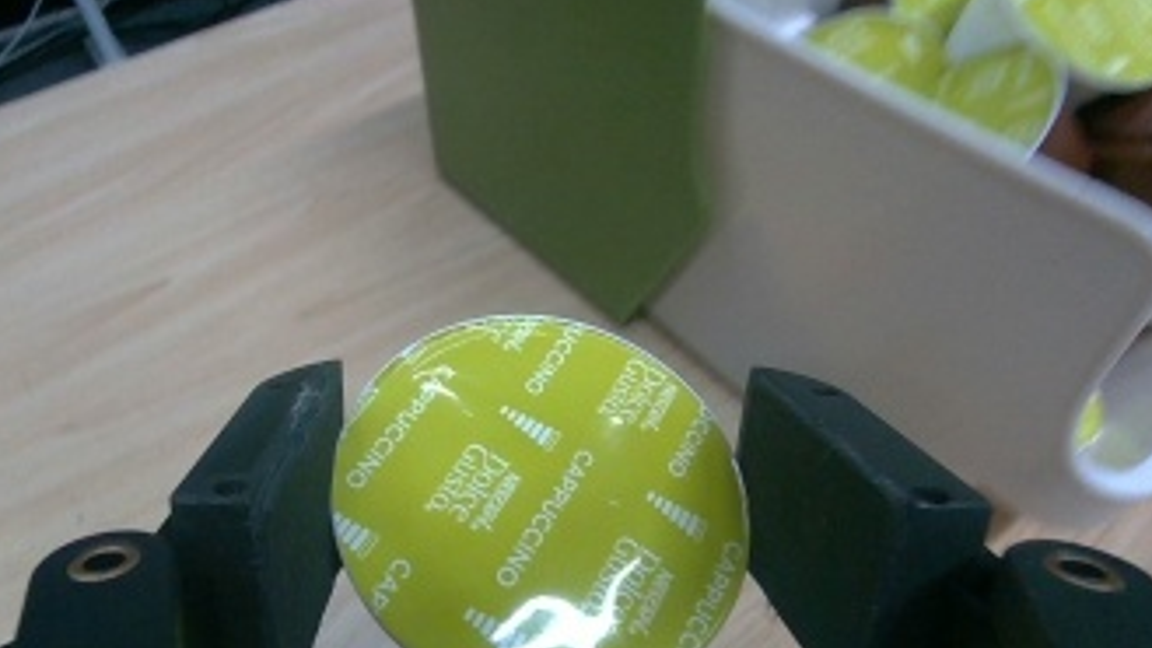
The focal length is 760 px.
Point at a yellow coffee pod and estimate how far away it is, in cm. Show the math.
Location: (540, 502)
Opposite edges: (334, 511), (744, 511)
Span in the image = 744 - 334 = 410 px
Real span ≈ 4.6 cm
Depth = focal length · real span / span in the image = 760 · 4.6 / 410 = 8.5 cm
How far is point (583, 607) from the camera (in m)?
0.08
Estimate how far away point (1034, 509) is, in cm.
16.8
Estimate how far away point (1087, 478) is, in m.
0.15
